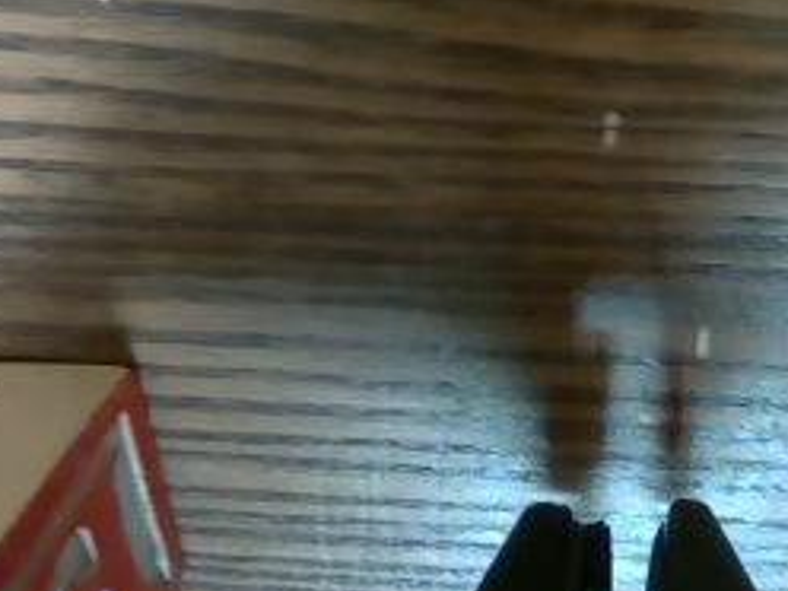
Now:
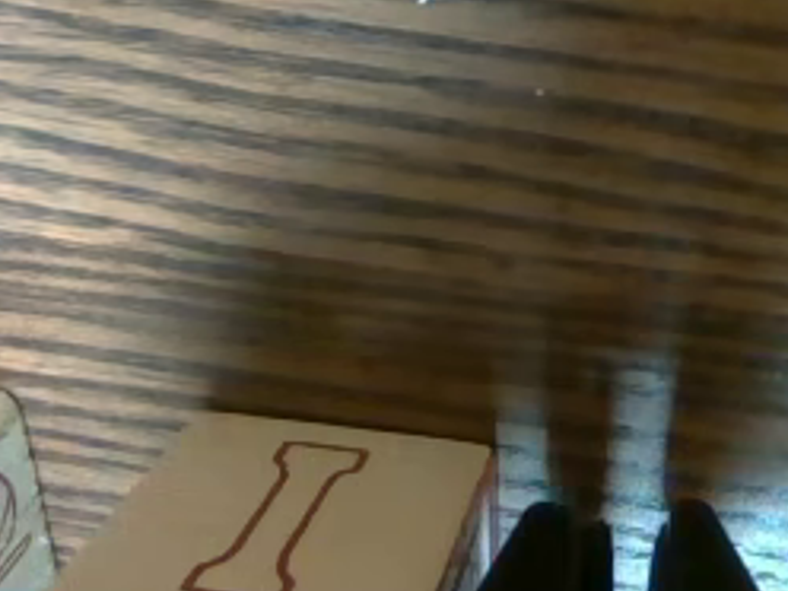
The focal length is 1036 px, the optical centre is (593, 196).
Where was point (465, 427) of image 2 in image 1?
[106, 351]
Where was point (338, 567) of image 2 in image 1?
out of view
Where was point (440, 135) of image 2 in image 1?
[17, 50]
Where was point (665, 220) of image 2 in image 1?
[258, 120]
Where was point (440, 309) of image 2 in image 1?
[55, 232]
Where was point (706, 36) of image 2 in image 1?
out of view
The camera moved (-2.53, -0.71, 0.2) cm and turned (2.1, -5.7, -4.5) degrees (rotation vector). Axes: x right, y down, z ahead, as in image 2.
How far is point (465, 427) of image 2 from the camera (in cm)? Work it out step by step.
Match in image 1: (106, 351)
Lens distortion: small
Without the rotation = (106, 351) rotated by (-2.1, 5.7, 4.5) degrees = (213, 349)
Disparity in x = 213 - 465 = -252 px
Pixels from centre = 213 - 593 = -380 px
Depth = (focal length * move right - pixels from centre * move ahead) / disparity = (1036 * (-2.53) - (-380) * 0.2) / (-252) = (-2621.08 - (-76)) / (-252) = -2545.08 / (-252) = 10.1 cm
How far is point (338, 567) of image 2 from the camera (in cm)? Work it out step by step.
Match in image 1: out of view, so can't triangulate
Depth ≈ 8.4 cm
